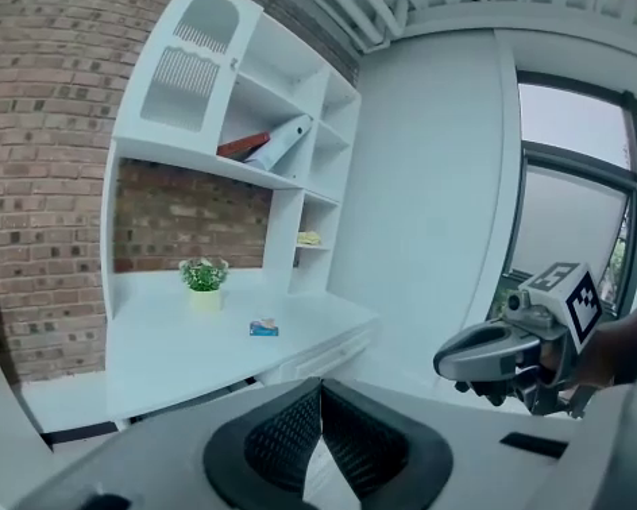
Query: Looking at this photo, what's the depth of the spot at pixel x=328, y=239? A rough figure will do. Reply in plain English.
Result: 1152 millimeters from the camera.
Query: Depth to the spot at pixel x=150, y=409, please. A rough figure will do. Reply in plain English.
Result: The depth is 241 millimeters.
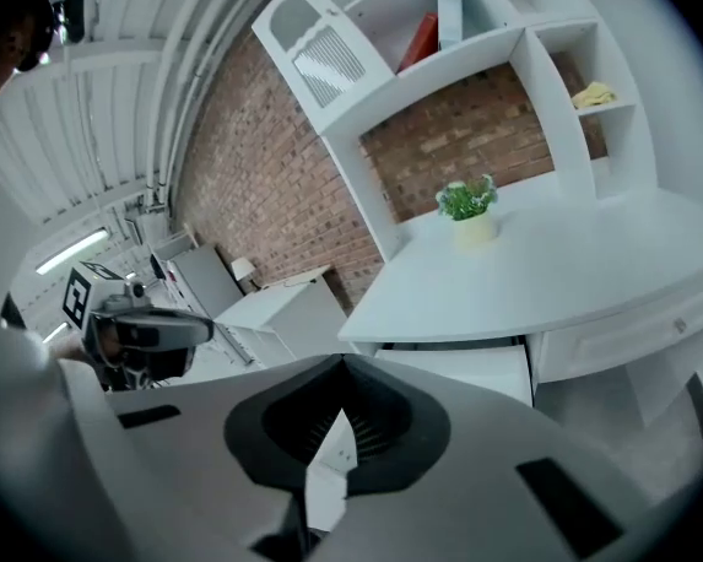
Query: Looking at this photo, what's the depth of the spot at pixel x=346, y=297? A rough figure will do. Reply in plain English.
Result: 1373 millimeters from the camera.
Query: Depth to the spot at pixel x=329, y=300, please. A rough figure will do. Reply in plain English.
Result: The depth is 1193 millimeters.
